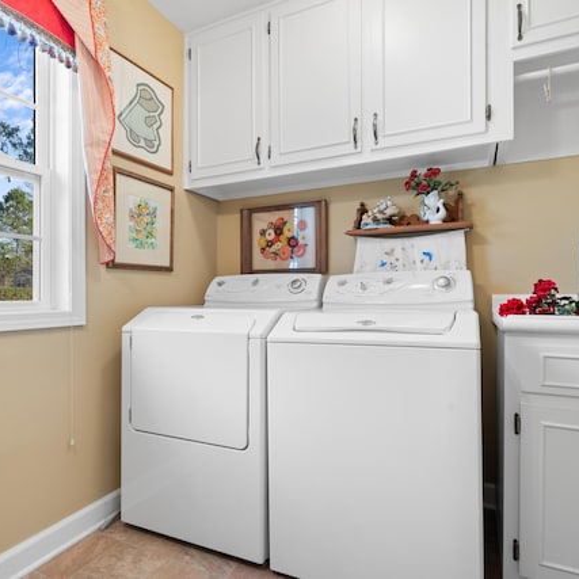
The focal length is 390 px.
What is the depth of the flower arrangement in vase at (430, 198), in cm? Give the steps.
Edges: (430, 167), (430, 224)
Real span ≈ 28.5 cm
Span in the image = 224 − 167 = 57 px
Distance = focal length × real span / span in the image = 390 × 28.5 / 57 = 195.0 cm
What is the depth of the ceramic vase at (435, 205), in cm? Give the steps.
Edges: (434, 190), (434, 224)
Real span ≈ 16.9 cm
Span in the image = 224 − 190 = 34 px
Distance = focal length × real span / span in the image = 390 × 16.9 / 34 = 193.9 cm
